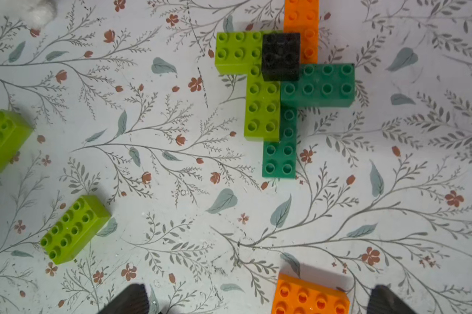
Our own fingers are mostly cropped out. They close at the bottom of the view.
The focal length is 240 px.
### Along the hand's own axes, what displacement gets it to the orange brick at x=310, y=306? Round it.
5 cm to the right, then 12 cm down, then 8 cm forward

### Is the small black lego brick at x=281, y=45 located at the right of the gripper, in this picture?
yep

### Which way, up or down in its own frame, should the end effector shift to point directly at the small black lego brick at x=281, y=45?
up

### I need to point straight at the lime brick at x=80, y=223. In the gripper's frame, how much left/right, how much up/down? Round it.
19 cm to the left, then 8 cm down

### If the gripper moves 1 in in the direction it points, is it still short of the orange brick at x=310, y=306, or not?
yep

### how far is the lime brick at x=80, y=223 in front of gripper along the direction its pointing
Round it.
about 14 cm

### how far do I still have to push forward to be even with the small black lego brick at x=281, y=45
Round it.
about 16 cm

